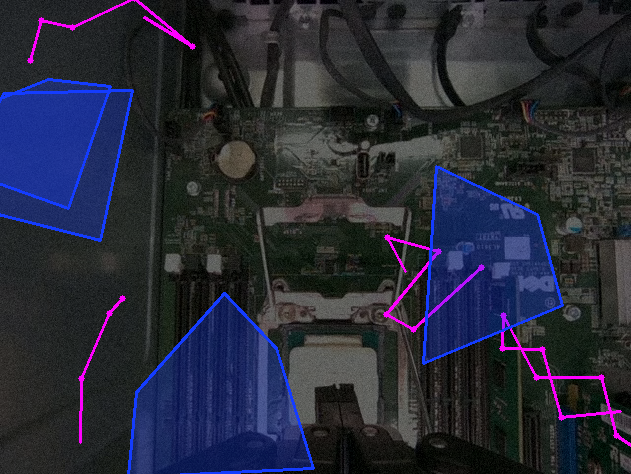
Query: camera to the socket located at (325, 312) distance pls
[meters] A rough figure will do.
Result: I'd say 0.19 meters.
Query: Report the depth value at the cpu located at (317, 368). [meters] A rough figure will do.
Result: The depth is 0.19 meters.
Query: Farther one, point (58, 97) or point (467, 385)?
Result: The more distant is point (467, 385).
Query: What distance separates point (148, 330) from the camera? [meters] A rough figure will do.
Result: About 0.19 meters from the camera.
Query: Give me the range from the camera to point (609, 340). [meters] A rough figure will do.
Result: Depth: 0.19 meters.
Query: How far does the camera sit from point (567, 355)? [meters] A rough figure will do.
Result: The depth is 0.19 meters.
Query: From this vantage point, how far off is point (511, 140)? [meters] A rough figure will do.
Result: It's 0.20 meters away.
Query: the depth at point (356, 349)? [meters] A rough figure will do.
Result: Estimated at 0.19 meters.
